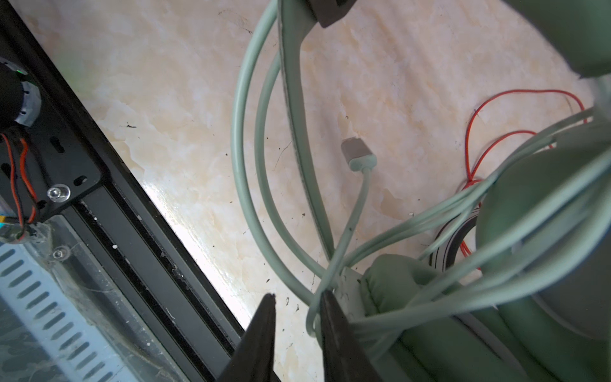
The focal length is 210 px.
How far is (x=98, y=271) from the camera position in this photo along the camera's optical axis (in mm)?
198

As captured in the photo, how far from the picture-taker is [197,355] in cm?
21.8

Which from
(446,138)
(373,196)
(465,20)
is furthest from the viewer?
(465,20)

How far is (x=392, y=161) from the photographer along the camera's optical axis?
278 millimetres

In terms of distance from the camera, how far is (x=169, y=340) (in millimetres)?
209

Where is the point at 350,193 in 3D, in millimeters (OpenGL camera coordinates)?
(66, -14, -263)

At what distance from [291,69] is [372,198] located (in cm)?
21.9

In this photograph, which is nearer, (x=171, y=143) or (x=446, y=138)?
(x=171, y=143)

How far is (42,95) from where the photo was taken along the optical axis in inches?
7.52

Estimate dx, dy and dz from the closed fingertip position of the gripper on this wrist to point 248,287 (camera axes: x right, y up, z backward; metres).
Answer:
(-0.050, -0.057, -0.136)

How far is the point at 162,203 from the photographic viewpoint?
0.217 meters

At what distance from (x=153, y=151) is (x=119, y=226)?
0.074 meters

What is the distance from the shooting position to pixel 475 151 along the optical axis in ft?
1.016

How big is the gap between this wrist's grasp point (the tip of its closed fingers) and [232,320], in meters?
0.171

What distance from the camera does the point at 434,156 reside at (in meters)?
0.293

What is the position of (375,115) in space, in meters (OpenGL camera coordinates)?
(0.102, 0.079, -0.277)

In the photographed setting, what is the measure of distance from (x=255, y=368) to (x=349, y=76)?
0.936ft

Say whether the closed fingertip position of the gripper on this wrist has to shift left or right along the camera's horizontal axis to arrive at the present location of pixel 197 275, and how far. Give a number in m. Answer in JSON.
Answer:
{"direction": "left", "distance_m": 0.101}

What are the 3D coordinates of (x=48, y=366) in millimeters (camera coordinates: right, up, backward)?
(-214, -151, -185)

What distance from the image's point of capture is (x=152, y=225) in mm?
213

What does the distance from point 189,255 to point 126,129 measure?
0.442 ft

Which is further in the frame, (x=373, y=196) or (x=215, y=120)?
(x=373, y=196)

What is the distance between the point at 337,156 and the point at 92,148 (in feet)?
0.825

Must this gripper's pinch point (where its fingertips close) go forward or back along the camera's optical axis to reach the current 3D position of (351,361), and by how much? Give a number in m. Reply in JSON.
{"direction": "back", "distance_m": 0.036}

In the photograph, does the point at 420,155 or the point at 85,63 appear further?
the point at 420,155

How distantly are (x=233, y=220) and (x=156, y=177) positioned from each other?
0.087 meters

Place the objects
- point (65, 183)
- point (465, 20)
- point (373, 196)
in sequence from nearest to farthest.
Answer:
point (65, 183), point (373, 196), point (465, 20)
